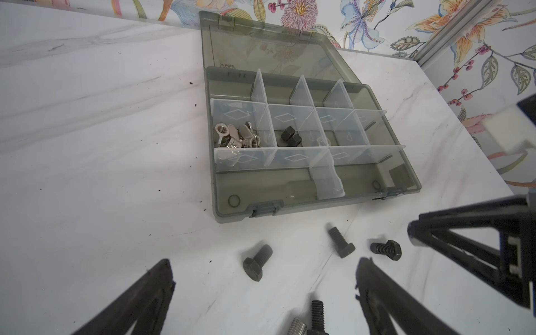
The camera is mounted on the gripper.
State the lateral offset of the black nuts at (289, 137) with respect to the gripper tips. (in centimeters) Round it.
Measured left/right from the fingertips, the black nuts at (289, 137) sits 4cm to the right.
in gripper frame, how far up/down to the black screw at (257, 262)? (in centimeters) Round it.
The TCP, moving up or down in gripper coordinates to center on the black screw at (257, 262), needs to go 9cm down.
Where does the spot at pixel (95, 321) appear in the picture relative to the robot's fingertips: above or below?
In the picture, the spot at pixel (95, 321) is below the robot's fingertips.
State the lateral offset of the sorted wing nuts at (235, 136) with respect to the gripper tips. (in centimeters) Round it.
Measured left/right from the fingertips, the sorted wing nuts at (235, 136) sits 4cm to the left.
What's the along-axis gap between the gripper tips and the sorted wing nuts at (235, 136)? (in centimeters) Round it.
Measured along the approach axis, the fingertips are short of the sorted wing nuts at (235, 136) by 18cm.
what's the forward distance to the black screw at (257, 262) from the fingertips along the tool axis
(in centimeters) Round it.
The along-axis distance from the fingertips to the black screw at (257, 262) works out to 7cm.
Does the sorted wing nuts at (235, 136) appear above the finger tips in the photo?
Yes.
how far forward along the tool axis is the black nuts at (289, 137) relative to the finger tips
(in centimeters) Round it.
The remaining forward travel before the fingers are even with the black nuts at (289, 137) is 22cm.
